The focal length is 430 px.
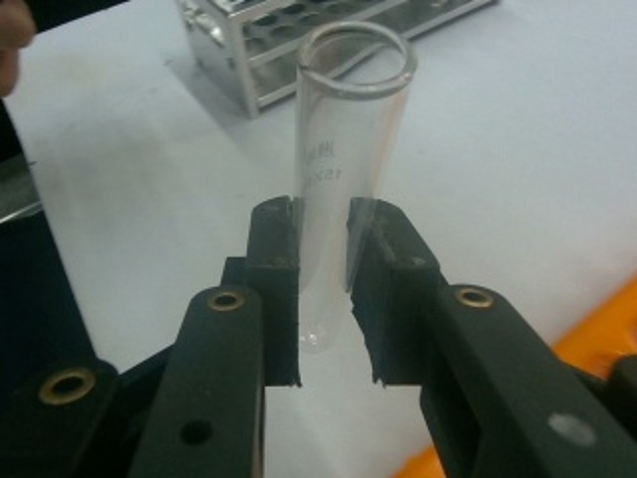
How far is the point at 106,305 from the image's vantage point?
0.22 m

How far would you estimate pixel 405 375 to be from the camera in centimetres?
8.4

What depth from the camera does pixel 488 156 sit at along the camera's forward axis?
0.26 meters

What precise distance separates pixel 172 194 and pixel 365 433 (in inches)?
6.91

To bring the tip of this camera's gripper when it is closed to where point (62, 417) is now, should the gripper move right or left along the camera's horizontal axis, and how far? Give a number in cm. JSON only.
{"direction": "left", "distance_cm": 3.3}

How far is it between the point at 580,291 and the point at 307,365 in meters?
0.13

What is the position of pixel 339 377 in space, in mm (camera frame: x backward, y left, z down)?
(-186, -9, 59)

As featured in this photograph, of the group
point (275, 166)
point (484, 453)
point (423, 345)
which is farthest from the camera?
point (275, 166)

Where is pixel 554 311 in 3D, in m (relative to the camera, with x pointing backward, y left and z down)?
(-0.197, -0.104, 0.032)

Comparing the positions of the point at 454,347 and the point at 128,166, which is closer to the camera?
the point at 454,347

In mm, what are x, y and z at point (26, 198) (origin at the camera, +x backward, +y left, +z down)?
(-1147, 811, -114)

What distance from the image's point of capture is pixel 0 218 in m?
1.11

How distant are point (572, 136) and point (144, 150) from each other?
27.1 centimetres

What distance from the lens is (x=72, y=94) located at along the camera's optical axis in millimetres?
340

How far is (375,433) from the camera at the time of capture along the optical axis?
171 mm

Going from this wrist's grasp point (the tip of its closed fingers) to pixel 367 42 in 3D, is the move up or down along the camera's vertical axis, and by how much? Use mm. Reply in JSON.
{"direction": "up", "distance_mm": 37}

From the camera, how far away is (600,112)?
0.907 ft

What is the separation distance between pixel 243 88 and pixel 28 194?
1160mm

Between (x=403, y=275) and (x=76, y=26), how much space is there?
1.552 feet

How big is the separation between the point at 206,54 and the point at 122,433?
30.6cm

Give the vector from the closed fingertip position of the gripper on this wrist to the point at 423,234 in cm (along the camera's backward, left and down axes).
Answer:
(-11.6, -5.2, -0.9)

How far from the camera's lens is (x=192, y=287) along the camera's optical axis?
0.719 ft

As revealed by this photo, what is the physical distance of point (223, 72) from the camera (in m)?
0.30

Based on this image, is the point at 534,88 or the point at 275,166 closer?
the point at 275,166

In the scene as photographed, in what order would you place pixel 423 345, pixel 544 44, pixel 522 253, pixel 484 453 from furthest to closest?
pixel 544 44, pixel 522 253, pixel 423 345, pixel 484 453

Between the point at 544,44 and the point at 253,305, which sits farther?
the point at 544,44

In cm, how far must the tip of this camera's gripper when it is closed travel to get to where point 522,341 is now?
5.6
